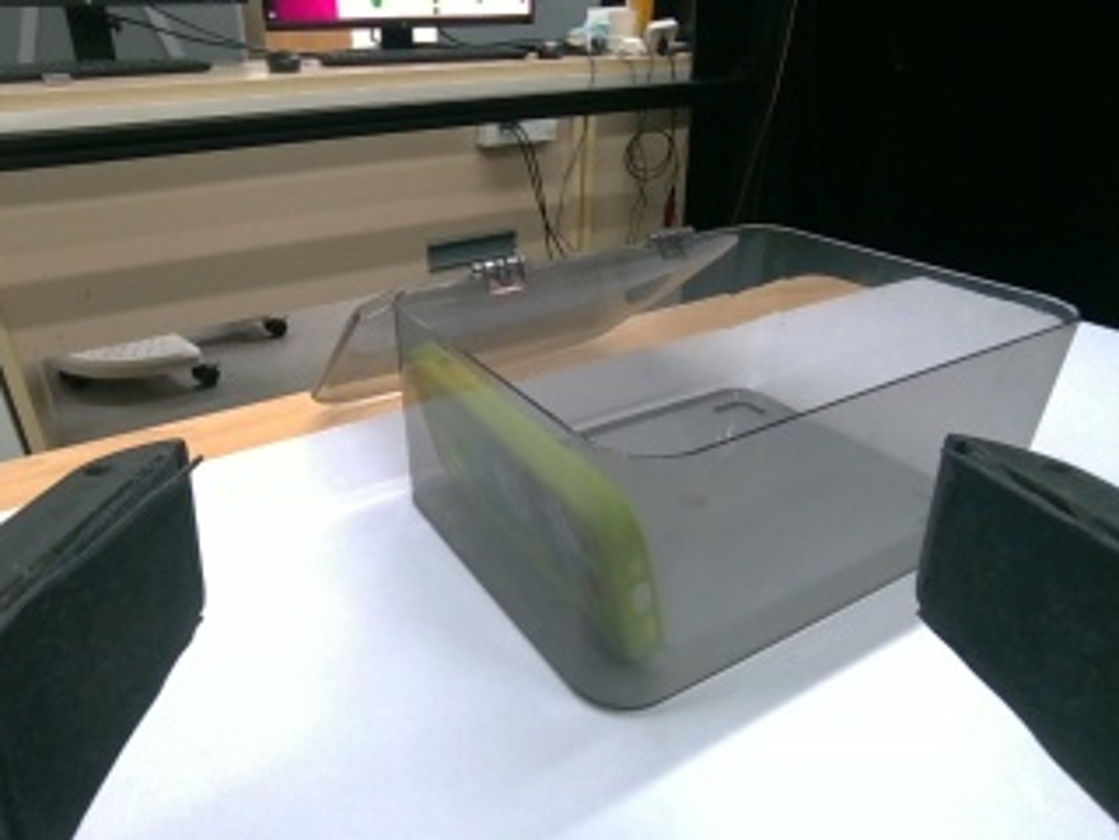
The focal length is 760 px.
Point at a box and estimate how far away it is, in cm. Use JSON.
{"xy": [690, 397], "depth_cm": 44.5}
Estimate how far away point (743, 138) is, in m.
1.470
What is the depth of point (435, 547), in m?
0.325
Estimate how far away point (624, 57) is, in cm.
163.1
